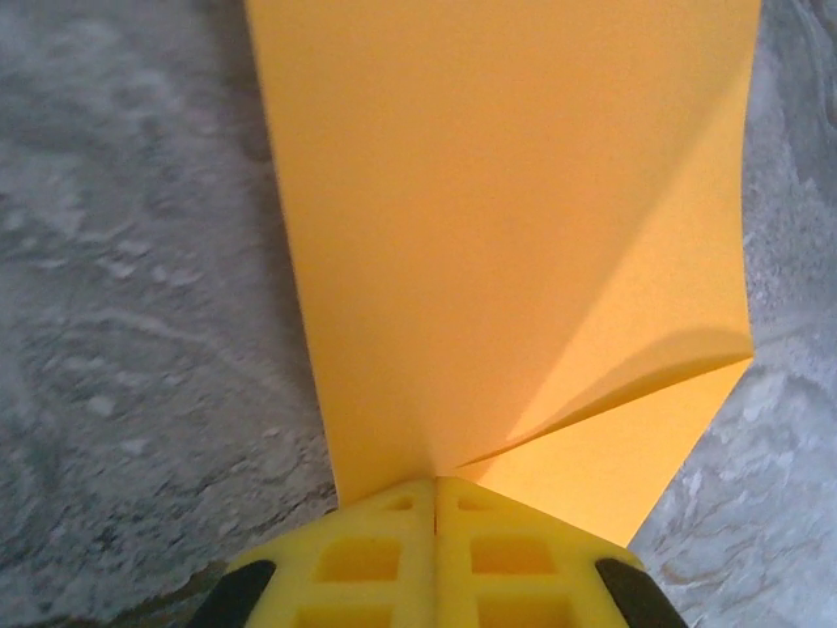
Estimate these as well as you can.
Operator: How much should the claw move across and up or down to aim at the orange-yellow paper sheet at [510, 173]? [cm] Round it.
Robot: Move 1 cm right and 6 cm up to align with the orange-yellow paper sheet at [510, 173].
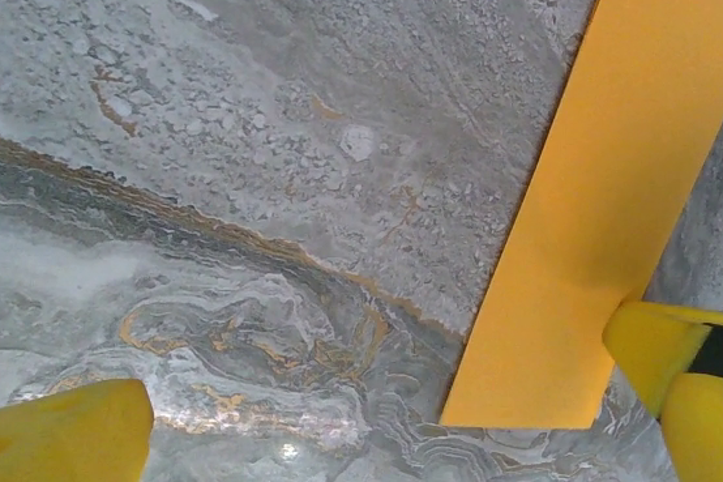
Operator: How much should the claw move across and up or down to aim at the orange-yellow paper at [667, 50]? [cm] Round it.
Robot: Move 11 cm right and 4 cm up to align with the orange-yellow paper at [667, 50].
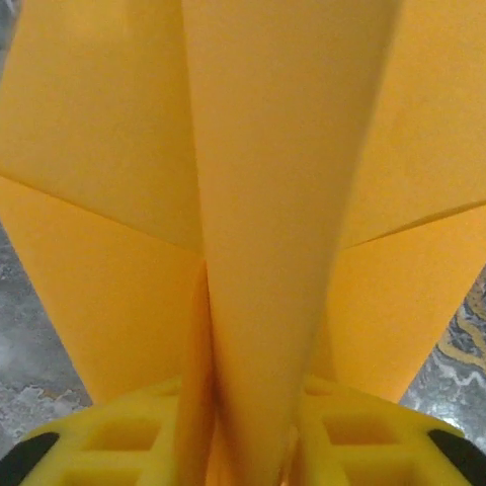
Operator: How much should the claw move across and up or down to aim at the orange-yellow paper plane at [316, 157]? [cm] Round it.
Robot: Move 1 cm right and 5 cm up to align with the orange-yellow paper plane at [316, 157].
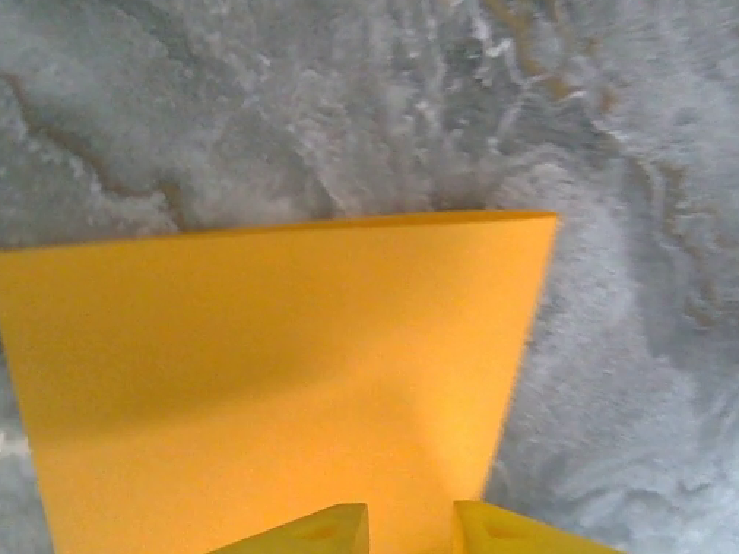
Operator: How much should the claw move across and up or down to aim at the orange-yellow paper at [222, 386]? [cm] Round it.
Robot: Move 3 cm left and 2 cm up to align with the orange-yellow paper at [222, 386].
